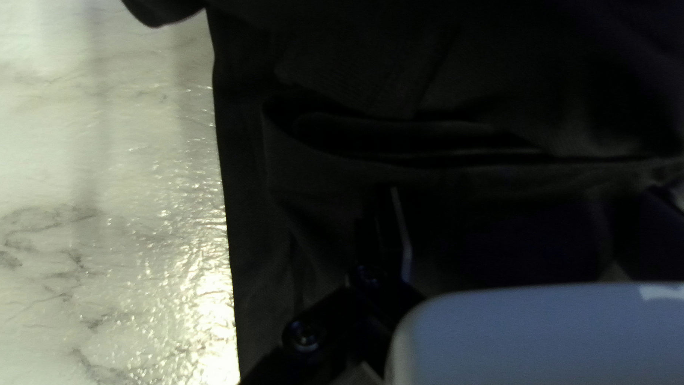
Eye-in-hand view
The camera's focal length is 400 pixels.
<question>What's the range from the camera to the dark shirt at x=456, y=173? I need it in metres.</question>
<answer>0.154</answer>
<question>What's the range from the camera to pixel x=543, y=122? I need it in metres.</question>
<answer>0.150</answer>
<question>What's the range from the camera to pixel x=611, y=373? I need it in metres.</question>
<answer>0.061</answer>
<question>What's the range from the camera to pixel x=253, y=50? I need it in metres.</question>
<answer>0.169</answer>
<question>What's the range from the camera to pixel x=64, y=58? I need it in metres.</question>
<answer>0.183</answer>
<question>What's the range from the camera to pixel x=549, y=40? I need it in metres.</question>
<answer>0.147</answer>
